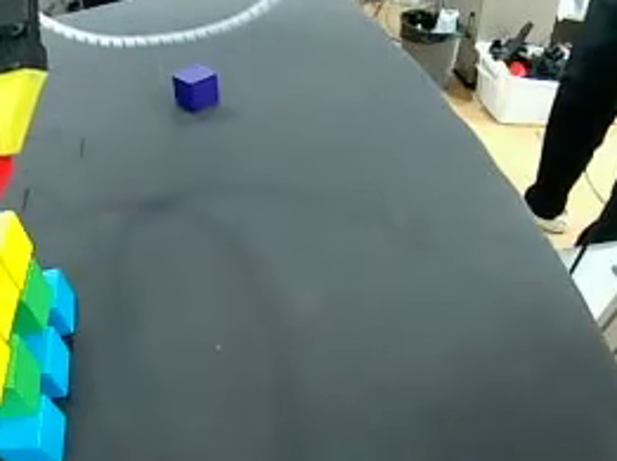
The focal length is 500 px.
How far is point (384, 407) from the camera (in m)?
0.248
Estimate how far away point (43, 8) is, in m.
2.608
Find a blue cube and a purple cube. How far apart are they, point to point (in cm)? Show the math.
Blue cube: pixel (48, 346), depth ≈ 25.6 cm
Purple cube: pixel (195, 81), depth ≈ 40.9 cm
Difference in the image plane ≈ 22.7 cm
Depth difference = 40.9 - 25.6 = 15.3 cm
Total distance = √(difference in the image plane² + depth difference²) = √(22.7² + 15.3²) = 27.4 cm
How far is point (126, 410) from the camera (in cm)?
26.1
